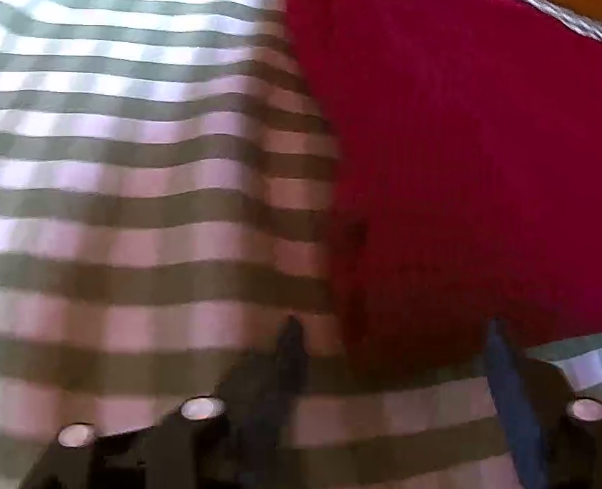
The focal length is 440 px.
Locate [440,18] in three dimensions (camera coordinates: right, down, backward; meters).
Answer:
(0.071, -0.122, -0.206)

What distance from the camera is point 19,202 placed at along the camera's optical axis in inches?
5.47

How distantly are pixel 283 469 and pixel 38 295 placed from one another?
9.1 cm

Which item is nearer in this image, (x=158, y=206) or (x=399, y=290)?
(x=399, y=290)

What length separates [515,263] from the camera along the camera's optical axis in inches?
5.17

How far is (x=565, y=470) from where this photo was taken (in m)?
0.059

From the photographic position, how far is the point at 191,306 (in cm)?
13.4

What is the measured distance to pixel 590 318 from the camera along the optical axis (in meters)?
0.134

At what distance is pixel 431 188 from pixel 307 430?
0.088 m

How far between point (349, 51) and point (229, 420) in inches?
6.48

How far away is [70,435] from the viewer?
2.88 inches

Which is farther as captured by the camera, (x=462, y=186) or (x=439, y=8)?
(x=439, y=8)

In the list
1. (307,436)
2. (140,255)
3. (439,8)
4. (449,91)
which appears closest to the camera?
(307,436)

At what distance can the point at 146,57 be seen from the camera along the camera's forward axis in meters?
0.196

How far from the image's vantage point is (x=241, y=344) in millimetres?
130

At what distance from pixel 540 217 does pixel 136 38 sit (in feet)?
0.688

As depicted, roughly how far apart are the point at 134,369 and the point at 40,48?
172 mm

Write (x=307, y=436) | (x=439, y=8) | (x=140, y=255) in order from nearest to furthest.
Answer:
(x=307, y=436)
(x=140, y=255)
(x=439, y=8)

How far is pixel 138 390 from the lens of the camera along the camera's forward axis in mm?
116

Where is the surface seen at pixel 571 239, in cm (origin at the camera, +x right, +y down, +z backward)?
(10.0, -0.1, -14.1)

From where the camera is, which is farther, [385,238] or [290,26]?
[290,26]

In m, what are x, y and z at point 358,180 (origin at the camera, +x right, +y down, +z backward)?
(0.019, -0.022, -0.148)

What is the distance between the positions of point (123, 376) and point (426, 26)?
0.205 metres
